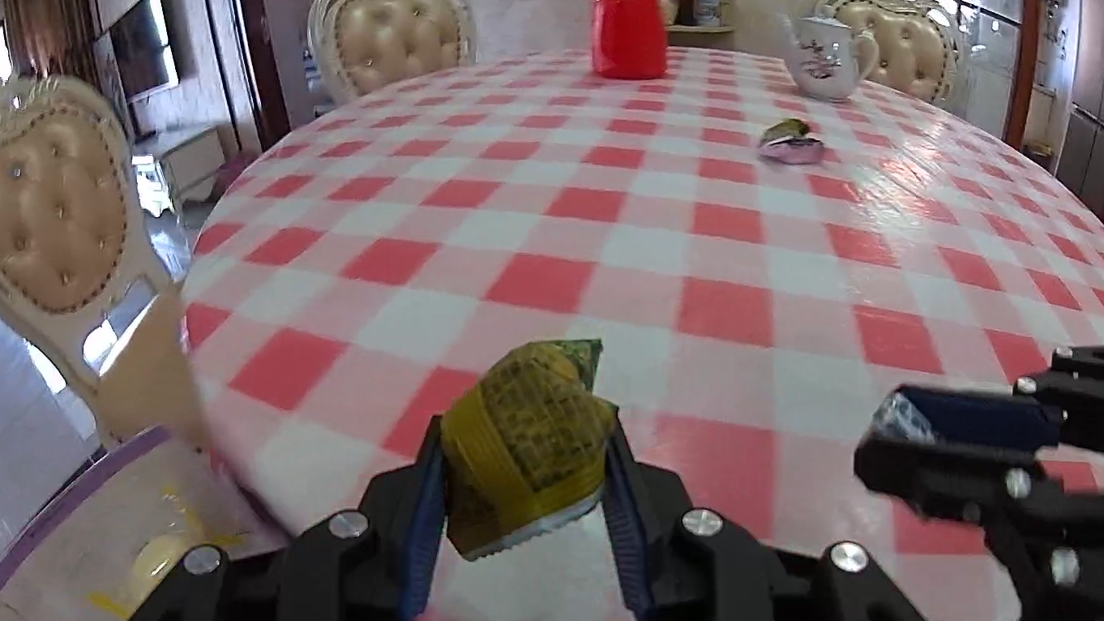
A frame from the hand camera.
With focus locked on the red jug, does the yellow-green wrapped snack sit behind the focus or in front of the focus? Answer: in front of the focus
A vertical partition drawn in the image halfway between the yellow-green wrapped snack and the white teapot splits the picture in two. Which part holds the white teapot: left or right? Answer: right
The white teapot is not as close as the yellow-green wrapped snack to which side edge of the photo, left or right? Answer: left
